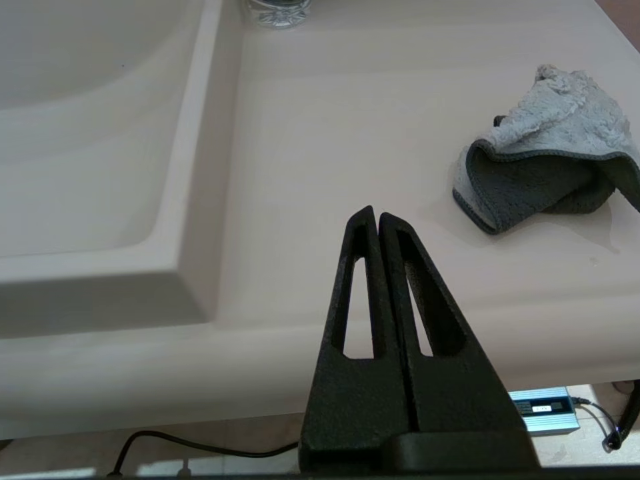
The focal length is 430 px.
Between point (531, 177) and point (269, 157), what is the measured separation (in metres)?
0.178

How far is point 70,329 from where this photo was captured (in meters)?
0.242

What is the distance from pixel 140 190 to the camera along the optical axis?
33.5 centimetres

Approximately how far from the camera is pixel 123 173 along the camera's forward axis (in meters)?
0.355

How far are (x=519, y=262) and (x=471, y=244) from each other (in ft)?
0.102

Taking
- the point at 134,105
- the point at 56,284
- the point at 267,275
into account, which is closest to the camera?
the point at 56,284

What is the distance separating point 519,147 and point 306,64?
8.31 inches

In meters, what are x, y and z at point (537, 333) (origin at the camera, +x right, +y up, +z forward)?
(0.124, -0.054, 0.235)

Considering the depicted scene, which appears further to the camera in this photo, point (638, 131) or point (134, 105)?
point (134, 105)

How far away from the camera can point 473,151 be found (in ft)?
0.783

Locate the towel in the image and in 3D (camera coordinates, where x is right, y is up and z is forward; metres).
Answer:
(555, 166), at (0.143, 0.045, 0.251)

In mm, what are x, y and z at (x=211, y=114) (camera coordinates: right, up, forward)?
(-70, 82, 285)

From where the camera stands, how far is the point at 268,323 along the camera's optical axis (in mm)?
244

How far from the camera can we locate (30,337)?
24.6 centimetres

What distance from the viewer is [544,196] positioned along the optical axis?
9.90 inches

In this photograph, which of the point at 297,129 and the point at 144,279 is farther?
the point at 297,129

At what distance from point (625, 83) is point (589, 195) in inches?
6.27

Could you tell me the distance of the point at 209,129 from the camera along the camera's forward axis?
0.275 m
